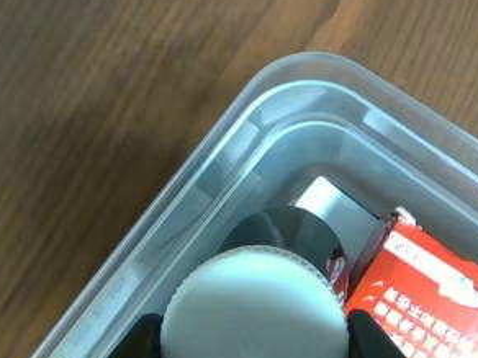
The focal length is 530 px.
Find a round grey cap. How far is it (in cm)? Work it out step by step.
Position in the image: (254, 340)
Opposite edges: (161, 346), (346, 346)
Size in the image = 346 − 161 = 185 px
Real size ≈ 2.9 cm
Distance from the camera = focal length × real size ÷ size in the image = 530 × 2.9 ÷ 185 = 8.3 cm
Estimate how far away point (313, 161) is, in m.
0.223
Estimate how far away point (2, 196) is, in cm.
24.8
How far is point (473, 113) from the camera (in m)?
0.219
